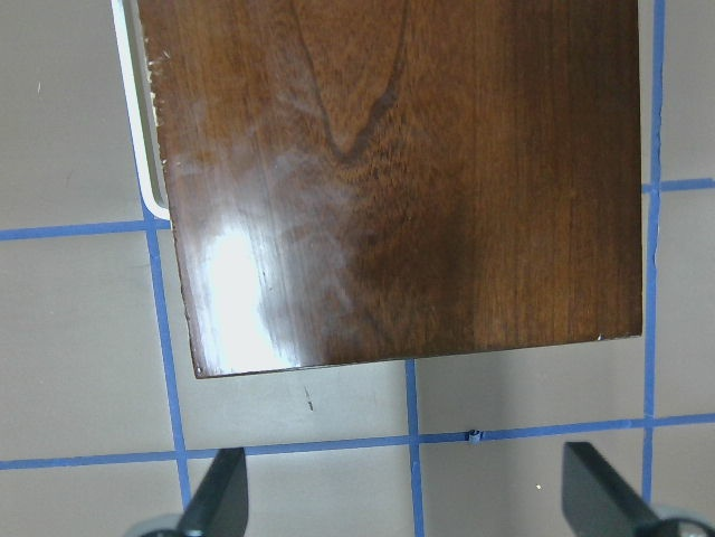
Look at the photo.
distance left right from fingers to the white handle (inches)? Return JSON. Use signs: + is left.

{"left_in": 6.0}

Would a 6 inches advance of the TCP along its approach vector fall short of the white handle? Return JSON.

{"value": true}

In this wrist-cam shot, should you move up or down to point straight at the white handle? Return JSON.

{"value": "up"}

